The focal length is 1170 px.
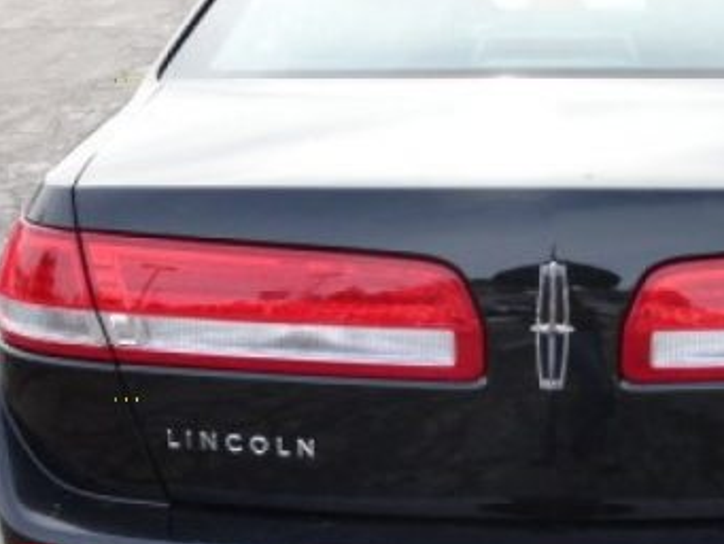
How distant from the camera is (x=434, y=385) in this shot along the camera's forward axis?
1571mm

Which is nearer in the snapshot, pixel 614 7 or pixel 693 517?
pixel 693 517

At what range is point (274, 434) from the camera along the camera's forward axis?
1.64 metres

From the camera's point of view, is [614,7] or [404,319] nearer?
[404,319]

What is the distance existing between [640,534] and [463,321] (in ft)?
1.27

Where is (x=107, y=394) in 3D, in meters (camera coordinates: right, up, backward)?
(-0.35, -0.17, -1.71)

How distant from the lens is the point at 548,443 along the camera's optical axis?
61.7 inches

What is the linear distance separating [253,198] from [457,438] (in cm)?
42

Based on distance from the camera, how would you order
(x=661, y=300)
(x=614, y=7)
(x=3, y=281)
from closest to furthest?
1. (x=661, y=300)
2. (x=3, y=281)
3. (x=614, y=7)

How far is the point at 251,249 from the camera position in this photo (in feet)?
5.26

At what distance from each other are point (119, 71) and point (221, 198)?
8317 millimetres

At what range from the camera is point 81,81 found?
925 centimetres

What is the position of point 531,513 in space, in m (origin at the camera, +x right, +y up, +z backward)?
(0.23, -0.33, -1.60)

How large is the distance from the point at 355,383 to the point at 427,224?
24cm

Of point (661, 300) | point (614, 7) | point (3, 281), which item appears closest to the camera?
point (661, 300)

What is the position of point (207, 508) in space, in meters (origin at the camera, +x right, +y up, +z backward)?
(-0.22, -0.34, -1.72)

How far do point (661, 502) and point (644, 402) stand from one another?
0.15m

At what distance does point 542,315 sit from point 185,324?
49 centimetres

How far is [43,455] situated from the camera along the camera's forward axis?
5.96ft

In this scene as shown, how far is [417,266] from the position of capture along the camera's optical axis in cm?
155

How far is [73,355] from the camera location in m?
1.72

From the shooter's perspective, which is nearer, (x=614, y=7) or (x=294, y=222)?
(x=294, y=222)

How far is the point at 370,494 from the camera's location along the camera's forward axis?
164 cm
